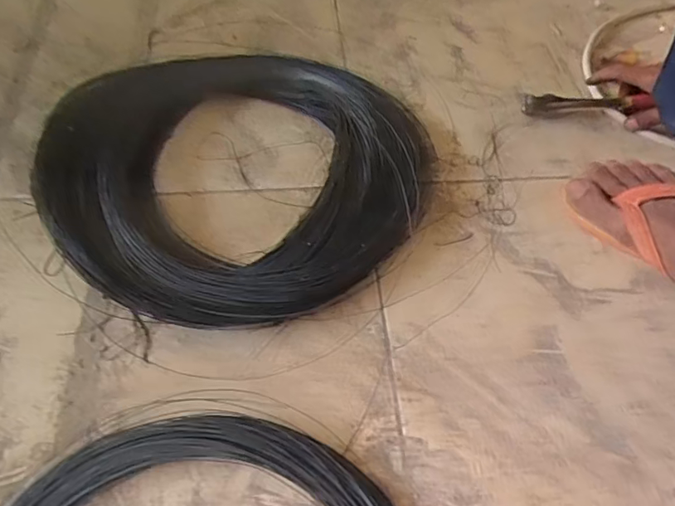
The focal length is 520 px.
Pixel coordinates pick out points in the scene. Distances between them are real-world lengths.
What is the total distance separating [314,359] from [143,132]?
26.5cm

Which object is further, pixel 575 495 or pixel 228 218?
pixel 228 218

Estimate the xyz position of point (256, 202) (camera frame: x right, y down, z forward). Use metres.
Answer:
(-0.075, -0.047, 0.486)

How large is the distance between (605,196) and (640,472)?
0.800 ft

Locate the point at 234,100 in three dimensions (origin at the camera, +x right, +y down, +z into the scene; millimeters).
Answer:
(-103, -152, 523)

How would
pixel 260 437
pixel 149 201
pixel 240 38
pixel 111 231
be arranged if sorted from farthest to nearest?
pixel 240 38 > pixel 149 201 > pixel 111 231 > pixel 260 437

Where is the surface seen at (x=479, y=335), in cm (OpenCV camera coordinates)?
(12.0, 7.0, 44.2)

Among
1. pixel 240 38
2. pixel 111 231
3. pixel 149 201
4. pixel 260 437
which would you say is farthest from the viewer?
pixel 240 38

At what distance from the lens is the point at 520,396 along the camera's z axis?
1.370ft

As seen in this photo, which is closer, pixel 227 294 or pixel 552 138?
pixel 227 294

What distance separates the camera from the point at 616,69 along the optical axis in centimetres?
56.1

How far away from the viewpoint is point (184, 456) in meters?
0.360

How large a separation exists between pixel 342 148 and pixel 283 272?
12.3 cm

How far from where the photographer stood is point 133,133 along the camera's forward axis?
47.9 centimetres

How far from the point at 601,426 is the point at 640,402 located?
0.139 feet

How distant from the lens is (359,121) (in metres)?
0.480

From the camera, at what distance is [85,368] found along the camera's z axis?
1.307 ft

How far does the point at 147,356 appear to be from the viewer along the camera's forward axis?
40.8 cm

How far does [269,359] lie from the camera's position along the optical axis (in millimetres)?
411

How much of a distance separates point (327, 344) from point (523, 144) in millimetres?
314

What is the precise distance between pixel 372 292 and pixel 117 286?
7.85 inches

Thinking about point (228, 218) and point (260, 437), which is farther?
point (228, 218)

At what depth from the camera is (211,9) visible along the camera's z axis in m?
0.575
